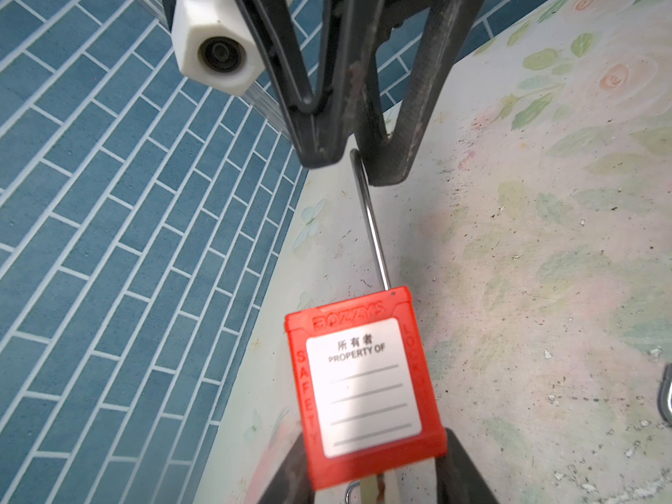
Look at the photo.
Query: Looking at the picture, what's the actual width of the white label (cm)?
Result: 2.7
